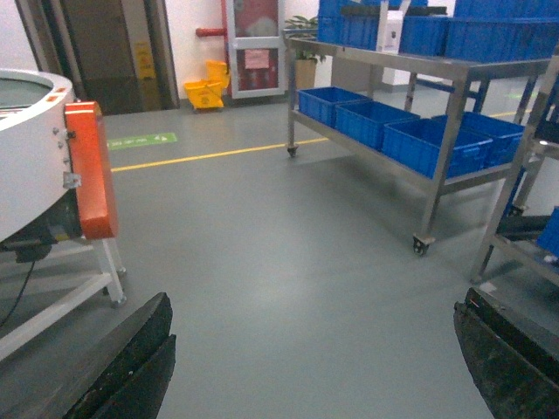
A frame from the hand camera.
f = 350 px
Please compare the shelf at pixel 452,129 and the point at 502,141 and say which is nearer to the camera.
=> The shelf at pixel 452,129.
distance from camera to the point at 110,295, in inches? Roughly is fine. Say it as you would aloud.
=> Fifty-six inches.
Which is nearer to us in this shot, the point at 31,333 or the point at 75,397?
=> The point at 75,397.
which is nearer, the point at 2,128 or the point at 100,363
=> The point at 100,363.
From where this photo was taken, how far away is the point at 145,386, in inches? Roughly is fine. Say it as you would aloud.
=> Three inches.
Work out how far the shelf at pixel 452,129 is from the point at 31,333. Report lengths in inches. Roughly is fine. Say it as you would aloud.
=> Sixty-seven inches.
